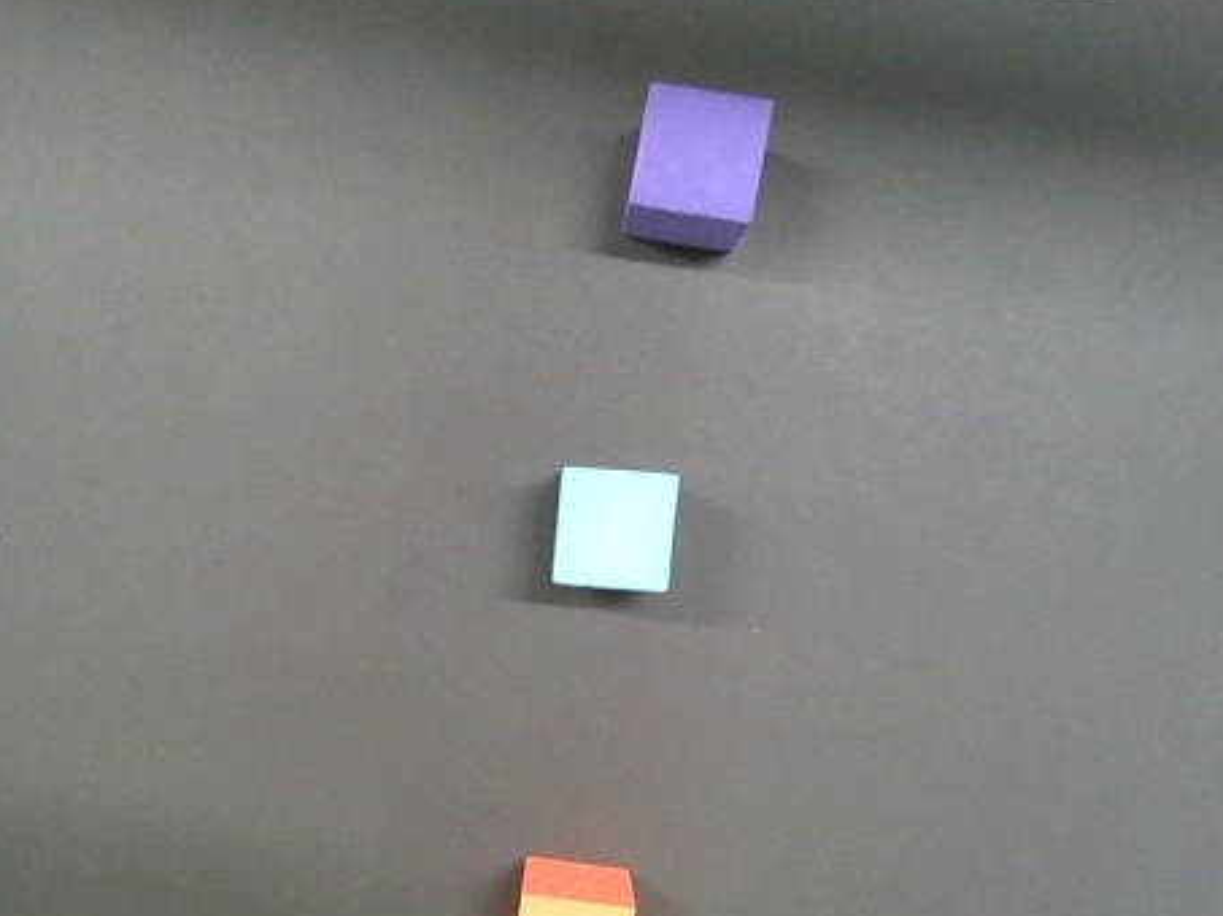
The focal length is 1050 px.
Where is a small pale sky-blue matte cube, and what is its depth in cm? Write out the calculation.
Pixel: (616, 514)
Edges: (556, 524), (674, 534)
Size in pixels = √((674 - 556)² + (534 - 524)²) = 118 px
Physical size ≈ 5.9 cm
Distance = focal length × physical size / size in pixels = 1050 × 5.9 / 118 = 52.5 cm
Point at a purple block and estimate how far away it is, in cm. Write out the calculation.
Pixel: (700, 139)
Edges: (639, 156), (761, 179)
Size in pixels = √((761 - 639)² + (179 - 156)²) = 124 px
Physical size ≈ 6.1 cm
Distance = focal length × physical size / size in pixels = 1050 × 6.1 / 124 = 51.7 cm
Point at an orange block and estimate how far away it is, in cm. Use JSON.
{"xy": [576, 906], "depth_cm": 54.7}
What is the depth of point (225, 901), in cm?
62.0
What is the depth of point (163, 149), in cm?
58.7
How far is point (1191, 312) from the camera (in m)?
0.561
